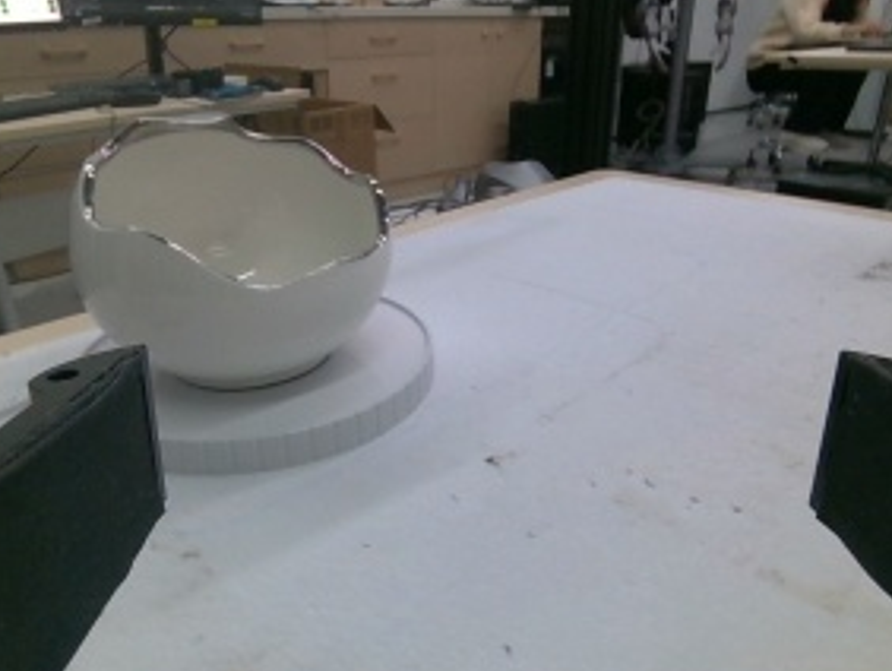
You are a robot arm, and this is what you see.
<question>What's the actual width across the white bowl at pixel (x=229, y=245)? Tell me briefly.</question>
<answer>121mm, roughly.</answer>
